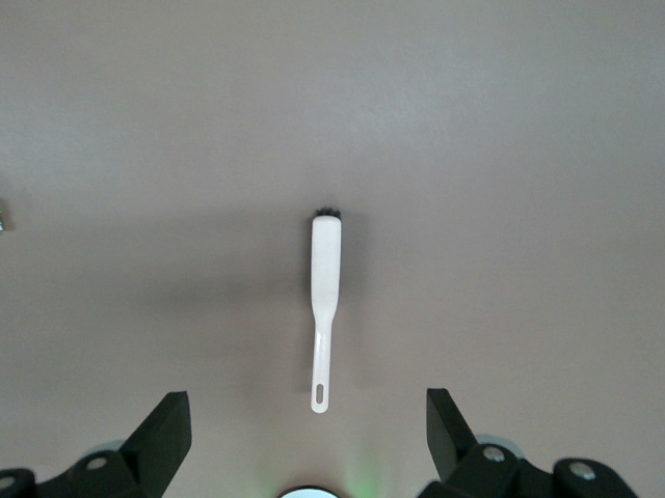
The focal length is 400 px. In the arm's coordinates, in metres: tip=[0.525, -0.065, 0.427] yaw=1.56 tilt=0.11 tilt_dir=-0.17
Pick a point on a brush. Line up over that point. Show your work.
Brush: at (324, 289)
Spot straight below the gripper: (329, 230)
Gap right in the picture ≈ -0.007 m
Gap up in the picture ≈ -0.083 m
Picture right, in the arm's axes = (cos(yaw), sin(yaw)) = (cos(1.56), sin(1.56)) = (0.011, 1.000)
Picture up, in the arm's axes = (-sin(yaw), cos(yaw)) = (-1.000, 0.011)
Move = gap right × picture right + gap up × picture up = -0.007 × (0.011, 1.000) + (-0.083) × (-1.000, 0.011) = (0.083, -0.008) m
Goal = tip + move = (0.525, -0.065) + (0.083, -0.008) = (0.608, -0.073) m
Distance to move = √(0.083² + (-0.008)²) = 0.083 m
Lined up before the move (within 0.02 m)? 0.083 ≥ 0.02, so no
